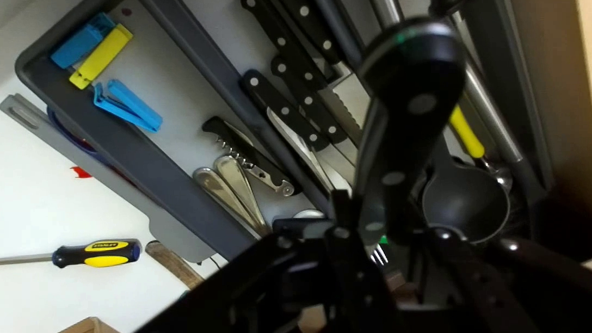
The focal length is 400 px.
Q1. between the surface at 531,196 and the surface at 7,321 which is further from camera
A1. Looks like the surface at 7,321.

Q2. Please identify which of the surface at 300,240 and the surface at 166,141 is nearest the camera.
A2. Should be the surface at 300,240.

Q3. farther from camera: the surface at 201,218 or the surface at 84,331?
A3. It's the surface at 84,331.

